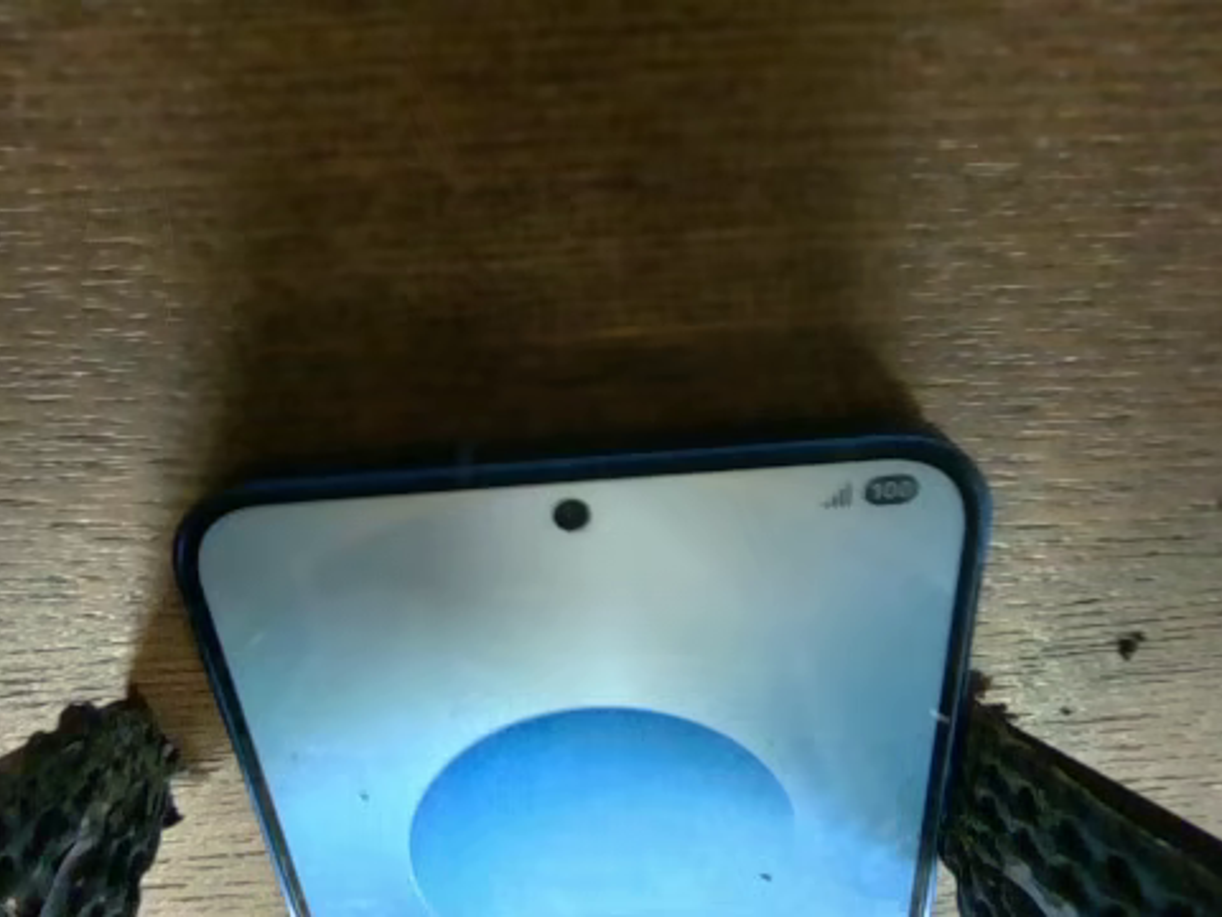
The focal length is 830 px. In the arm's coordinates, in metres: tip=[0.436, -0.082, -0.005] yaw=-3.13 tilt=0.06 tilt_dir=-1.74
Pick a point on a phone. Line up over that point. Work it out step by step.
Phone: pixel (589, 671)
Going straight down, the gripper lands at: (563, 752)
Gap right in the image ≈ 0.002 m
Gap up in the image ≈ 0.016 m
Image right, in the arm's axes = (cos(yaw), sin(yaw)) = (cos(-3.13), sin(-3.13)) = (-1.000, -0.012)
Image up, in the arm's axes = (-sin(yaw), cos(yaw)) = (0.012, -1.000)
Move = gap right × image right + gap up × image up = 0.002 × (-1.000, -0.012) + 0.016 × (0.012, -1.000) = (-0.002, -0.016) m
New position = tip + move = (0.436, -0.082) + (-0.002, -0.016) = (0.434, -0.098) m
Length of the move = √((-0.002)² + (-0.016)²) = 0.016 m
Already lined up (within 0.02 m)? 0.016 < 0.02, so yes
